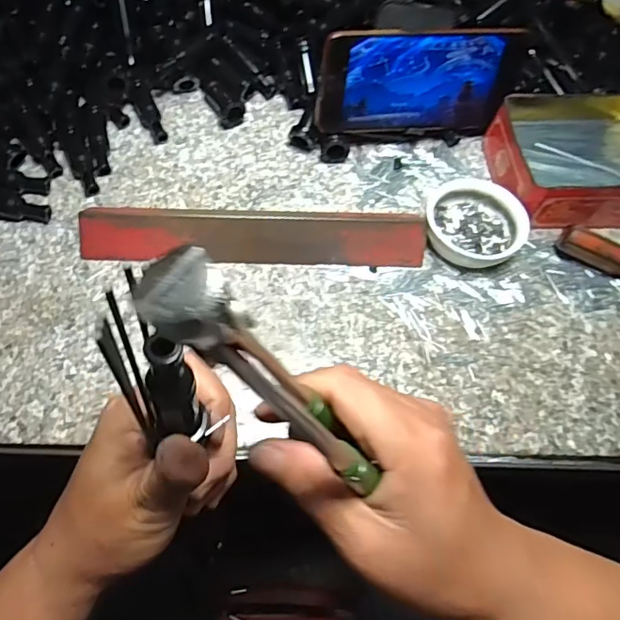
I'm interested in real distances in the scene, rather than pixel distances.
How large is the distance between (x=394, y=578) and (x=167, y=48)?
464 mm

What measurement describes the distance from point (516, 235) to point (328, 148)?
0.528 feet

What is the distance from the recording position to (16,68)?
17.55 inches

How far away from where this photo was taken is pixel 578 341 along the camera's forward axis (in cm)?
41.7

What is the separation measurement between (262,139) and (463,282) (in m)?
0.21

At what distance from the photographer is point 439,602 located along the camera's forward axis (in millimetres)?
213

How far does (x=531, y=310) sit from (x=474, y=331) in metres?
0.05

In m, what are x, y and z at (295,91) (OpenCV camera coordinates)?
(-0.014, -0.198, 0.486)

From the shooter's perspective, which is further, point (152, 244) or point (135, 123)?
point (135, 123)

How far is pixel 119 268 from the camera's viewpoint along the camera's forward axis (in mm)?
395

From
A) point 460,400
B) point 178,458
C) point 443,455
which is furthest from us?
point 460,400

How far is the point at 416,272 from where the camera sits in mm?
425

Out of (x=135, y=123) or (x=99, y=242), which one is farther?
(x=135, y=123)

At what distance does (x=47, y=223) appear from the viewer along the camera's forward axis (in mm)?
406

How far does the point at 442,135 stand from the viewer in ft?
1.62

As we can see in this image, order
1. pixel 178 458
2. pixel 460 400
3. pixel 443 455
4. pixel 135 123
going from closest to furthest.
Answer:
pixel 178 458
pixel 443 455
pixel 460 400
pixel 135 123

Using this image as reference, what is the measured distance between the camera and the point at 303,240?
0.41 meters

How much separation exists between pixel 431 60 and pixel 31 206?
0.34m

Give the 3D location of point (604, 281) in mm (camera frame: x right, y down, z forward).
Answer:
(221, -23, 447)

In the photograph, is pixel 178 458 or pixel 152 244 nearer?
pixel 178 458

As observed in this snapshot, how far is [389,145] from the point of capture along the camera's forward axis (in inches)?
19.24

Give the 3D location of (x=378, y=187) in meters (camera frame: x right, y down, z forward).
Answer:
(0.055, -0.104, 0.463)

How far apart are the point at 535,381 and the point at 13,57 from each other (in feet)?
1.64
